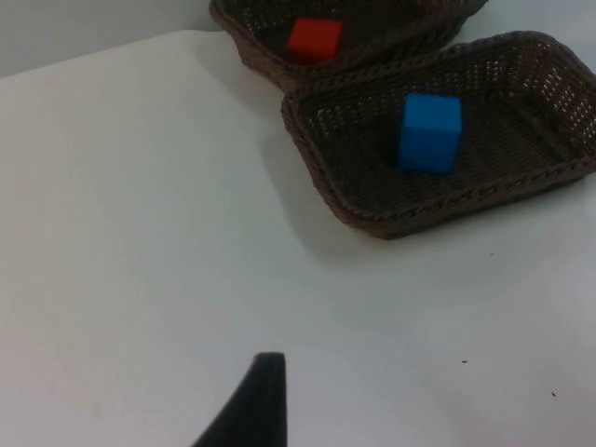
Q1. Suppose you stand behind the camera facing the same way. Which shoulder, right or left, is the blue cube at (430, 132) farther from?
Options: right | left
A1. left

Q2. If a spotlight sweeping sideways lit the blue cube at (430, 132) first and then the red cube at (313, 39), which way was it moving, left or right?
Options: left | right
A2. left

